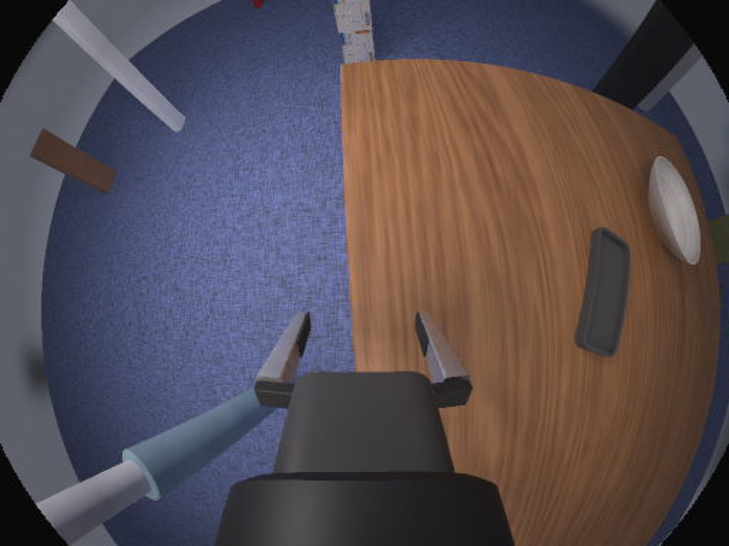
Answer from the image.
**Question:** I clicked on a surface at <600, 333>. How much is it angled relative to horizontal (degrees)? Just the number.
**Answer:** 0

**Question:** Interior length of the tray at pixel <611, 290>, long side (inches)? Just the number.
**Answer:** 4.6

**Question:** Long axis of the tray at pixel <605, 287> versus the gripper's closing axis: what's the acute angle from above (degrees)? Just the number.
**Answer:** 69

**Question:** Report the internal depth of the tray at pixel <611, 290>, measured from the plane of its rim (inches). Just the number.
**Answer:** 0.4

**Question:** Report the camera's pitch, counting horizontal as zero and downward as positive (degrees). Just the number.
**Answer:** 80

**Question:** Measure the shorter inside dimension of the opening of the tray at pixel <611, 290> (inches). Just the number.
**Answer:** 2.1

